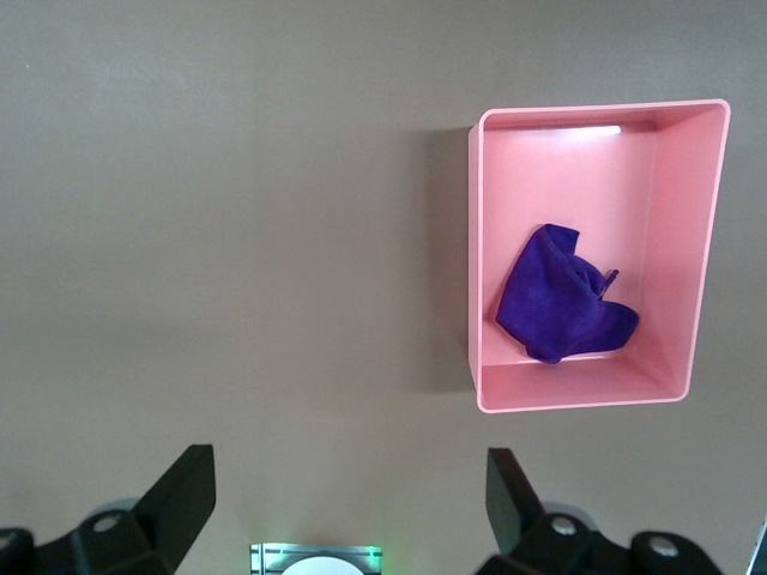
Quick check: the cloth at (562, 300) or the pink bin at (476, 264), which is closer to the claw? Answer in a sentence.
Between the pink bin at (476, 264) and the cloth at (562, 300), the end-of-arm tool is nearest to the pink bin.
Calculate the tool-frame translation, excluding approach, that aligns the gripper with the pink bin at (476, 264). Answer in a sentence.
To line the gripper up with the pink bin at (476, 264) in its own frame, it should move 4.4 inches to the right and 1.9 inches up.
